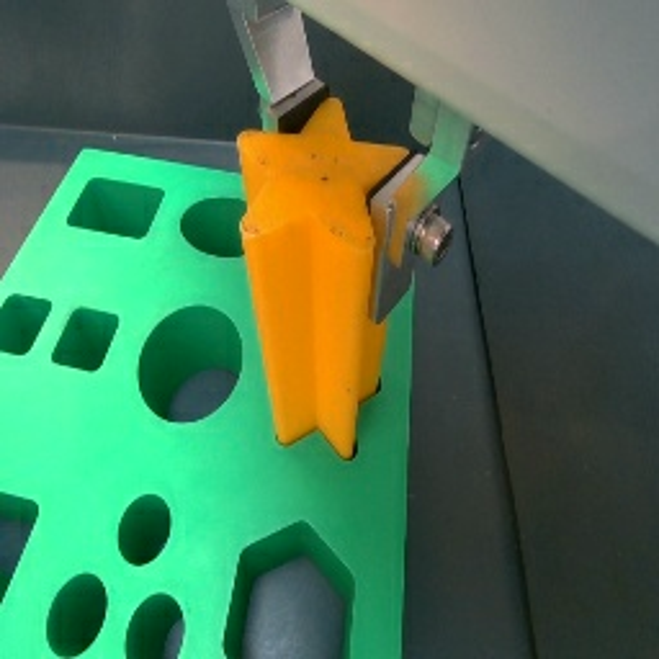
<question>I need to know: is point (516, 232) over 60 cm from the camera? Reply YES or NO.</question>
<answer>NO.</answer>
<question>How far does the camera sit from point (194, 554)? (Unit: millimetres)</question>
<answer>Looks like 158 mm.</answer>
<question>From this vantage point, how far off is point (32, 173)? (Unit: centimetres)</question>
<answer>About 33.2 cm.</answer>
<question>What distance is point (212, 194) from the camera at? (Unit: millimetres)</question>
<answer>Roughly 255 mm from the viewpoint.</answer>
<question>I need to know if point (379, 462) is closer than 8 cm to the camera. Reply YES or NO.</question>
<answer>NO.</answer>
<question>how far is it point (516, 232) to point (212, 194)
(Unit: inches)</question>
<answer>The distance is about 8.1 in.</answer>
